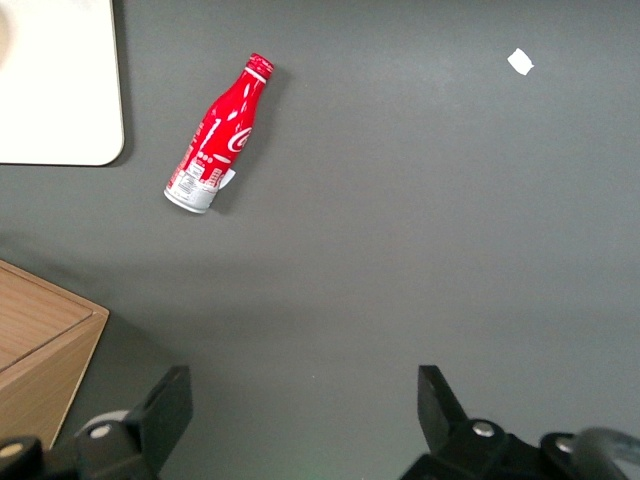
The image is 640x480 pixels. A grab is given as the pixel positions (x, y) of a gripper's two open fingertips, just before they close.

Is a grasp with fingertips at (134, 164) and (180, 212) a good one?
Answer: No

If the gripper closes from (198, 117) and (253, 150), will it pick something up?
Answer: Yes

